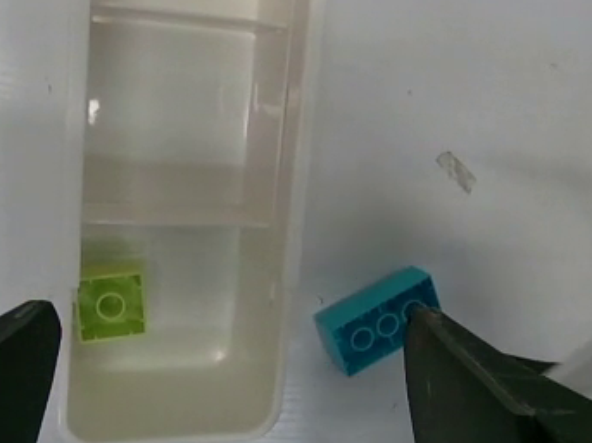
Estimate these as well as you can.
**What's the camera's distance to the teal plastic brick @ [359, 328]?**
About 0.358 meters.

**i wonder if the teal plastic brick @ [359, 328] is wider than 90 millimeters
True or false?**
false

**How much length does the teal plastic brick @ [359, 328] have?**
Roughly 0.066 meters at its longest.

